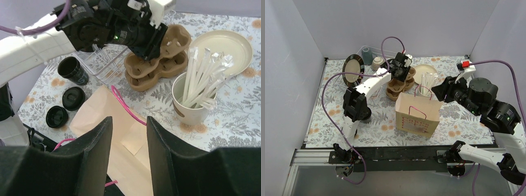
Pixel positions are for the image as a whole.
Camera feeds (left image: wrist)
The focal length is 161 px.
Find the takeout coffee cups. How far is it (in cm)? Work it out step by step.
Position in the image: (75, 73)
Endpoints: (62, 60), (85, 84)
Apparent size = √((85 - 62)² + (84 - 60)²) = 33 px
Actual size ≈ 13.0 cm
Depth = focal length · actual size / apparent size = 161 · 13.0 / 33 = 63.4 cm
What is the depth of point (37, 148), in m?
0.589
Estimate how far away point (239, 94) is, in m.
0.496
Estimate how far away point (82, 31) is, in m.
0.275
